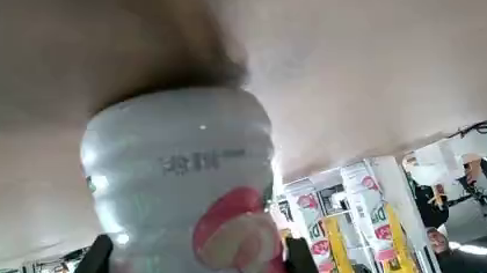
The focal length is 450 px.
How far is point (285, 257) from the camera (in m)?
0.138
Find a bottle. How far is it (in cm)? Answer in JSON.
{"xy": [177, 160], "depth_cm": 11.3}
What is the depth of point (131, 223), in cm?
11.4
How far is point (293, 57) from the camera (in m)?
0.144
